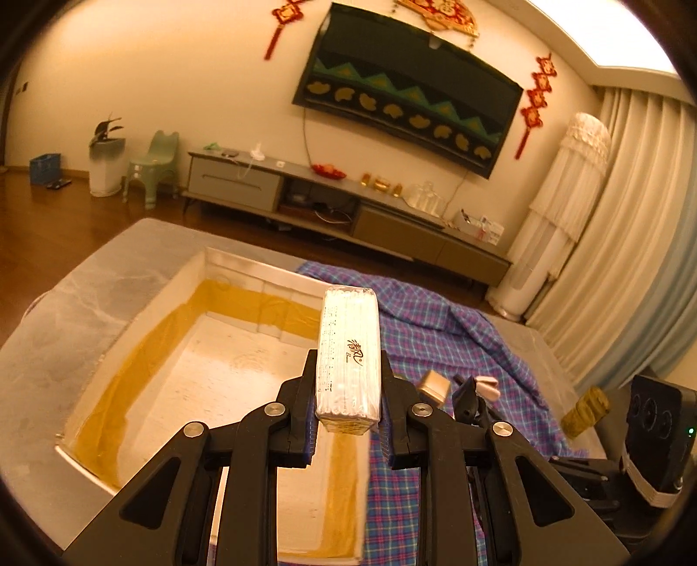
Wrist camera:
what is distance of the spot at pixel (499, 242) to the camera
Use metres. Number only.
1.929

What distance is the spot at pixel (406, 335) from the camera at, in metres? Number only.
0.504

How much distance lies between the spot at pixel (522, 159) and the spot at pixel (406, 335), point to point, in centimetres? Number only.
197.2

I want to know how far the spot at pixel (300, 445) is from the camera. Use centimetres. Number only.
6.9

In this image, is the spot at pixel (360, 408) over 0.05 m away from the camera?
Yes.

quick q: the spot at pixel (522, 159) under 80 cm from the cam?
No.

